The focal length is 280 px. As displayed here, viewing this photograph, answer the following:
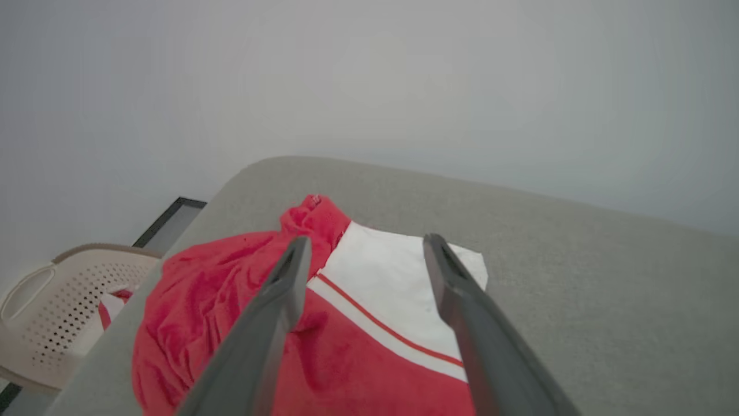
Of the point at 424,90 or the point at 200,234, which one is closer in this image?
the point at 200,234

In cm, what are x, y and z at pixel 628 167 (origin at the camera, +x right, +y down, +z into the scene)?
(41.9, -5.0, 43.6)

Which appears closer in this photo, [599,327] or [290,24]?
[599,327]

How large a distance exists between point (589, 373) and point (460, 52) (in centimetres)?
36.9

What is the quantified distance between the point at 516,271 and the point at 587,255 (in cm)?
8.9

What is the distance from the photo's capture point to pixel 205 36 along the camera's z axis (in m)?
0.409

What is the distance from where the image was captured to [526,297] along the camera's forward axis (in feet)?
0.795

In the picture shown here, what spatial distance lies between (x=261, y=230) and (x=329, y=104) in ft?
0.803

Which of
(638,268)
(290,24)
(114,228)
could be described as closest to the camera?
(638,268)

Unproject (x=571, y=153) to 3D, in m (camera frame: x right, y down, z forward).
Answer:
(0.323, -0.073, 0.438)

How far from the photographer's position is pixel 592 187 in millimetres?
468

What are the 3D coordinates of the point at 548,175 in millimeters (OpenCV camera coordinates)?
(303, -40, 468)

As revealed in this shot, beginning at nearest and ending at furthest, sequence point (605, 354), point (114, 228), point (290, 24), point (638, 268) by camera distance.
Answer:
point (605, 354), point (638, 268), point (290, 24), point (114, 228)

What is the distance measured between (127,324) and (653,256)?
50.9cm

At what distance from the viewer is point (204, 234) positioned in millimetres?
295

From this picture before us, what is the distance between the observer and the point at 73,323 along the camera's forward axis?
19.36 inches

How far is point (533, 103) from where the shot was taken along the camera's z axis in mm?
398

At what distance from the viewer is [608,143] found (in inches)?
16.47

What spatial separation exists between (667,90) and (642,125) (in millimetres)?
53

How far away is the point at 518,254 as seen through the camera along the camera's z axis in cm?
27.9

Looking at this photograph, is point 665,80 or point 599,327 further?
point 665,80

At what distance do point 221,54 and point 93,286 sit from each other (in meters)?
0.506

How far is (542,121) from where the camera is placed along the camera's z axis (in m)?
0.412
